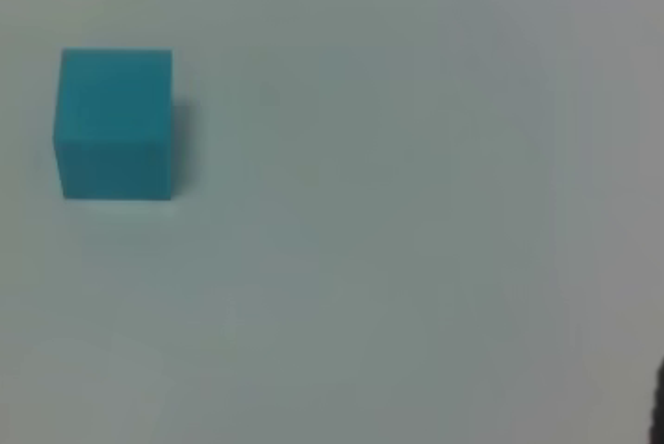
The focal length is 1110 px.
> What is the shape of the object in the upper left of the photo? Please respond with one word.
Cube
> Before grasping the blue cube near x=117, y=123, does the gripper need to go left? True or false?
True.
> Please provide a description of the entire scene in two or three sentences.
A single teal-blue cube rests on a plain, pale grey surface in the upper left of the view, casting a soft shadow to its right. The rest of the surface is empty, apart from a dark, ridged object that is partly visible at the lower right edge.
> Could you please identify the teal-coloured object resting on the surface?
It is a plain cube-shaped block.
